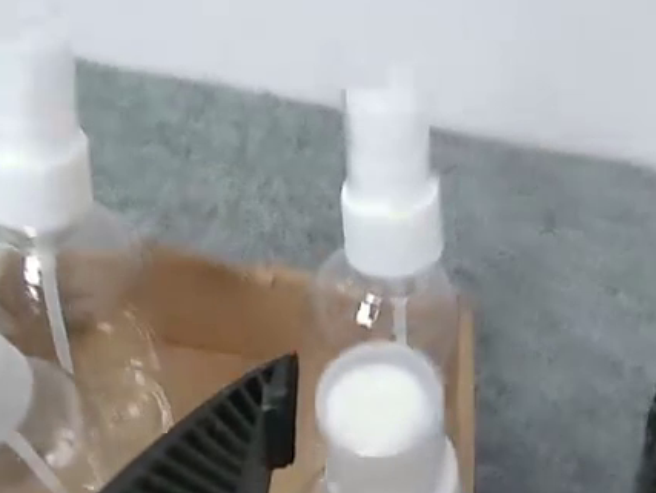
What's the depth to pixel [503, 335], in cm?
31.1 cm
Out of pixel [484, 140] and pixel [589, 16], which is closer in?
Pixel [589, 16]
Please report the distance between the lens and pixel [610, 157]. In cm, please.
39.4 cm
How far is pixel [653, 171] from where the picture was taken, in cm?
38.5 cm
